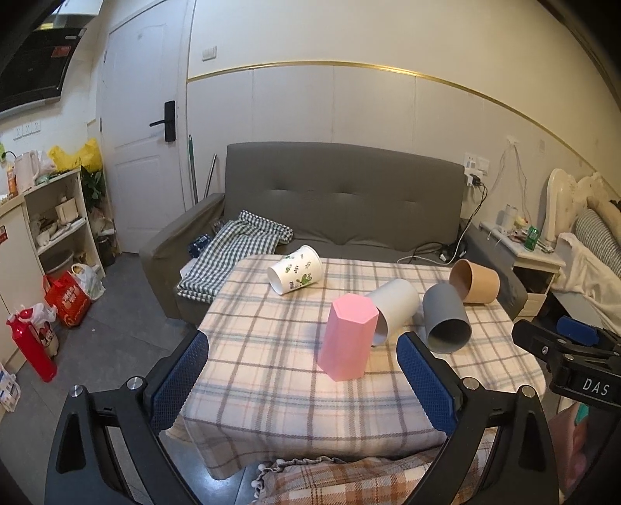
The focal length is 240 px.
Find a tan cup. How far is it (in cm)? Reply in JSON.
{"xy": [477, 284], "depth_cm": 35.6}
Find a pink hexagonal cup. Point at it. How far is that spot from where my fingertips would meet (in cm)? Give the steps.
Where the fingertips would meet: at (301, 328), depth ≈ 13.1 cm
Pink hexagonal cup: at (352, 319), depth ≈ 23.6 cm
Forward = object depth − fingertip depth = 23.6 − 13.1 = 10.5 cm
Right of the fingertips ≈ 5.2 cm
Down from the fingertips ≈ 2.0 cm
Distance = √(forward² + right² + down²) = √(10.5² + 5.2² + 2.0²) = 11.9 cm
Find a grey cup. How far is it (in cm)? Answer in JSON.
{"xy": [441, 330], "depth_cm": 33.6}
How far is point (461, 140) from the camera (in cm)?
88.3
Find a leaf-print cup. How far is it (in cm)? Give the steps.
Location: (300, 269)
Opposite edges: (288, 254), (301, 287)
Apparent size = √((301 − 288)² + (287 − 254)²) = 35 px
Real size ≈ 6.2 cm
Depth = focal length × real size ÷ apparent size = 240 × 6.2 ÷ 35 = 42.5 cm
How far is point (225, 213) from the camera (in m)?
1.14
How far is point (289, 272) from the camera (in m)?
0.40
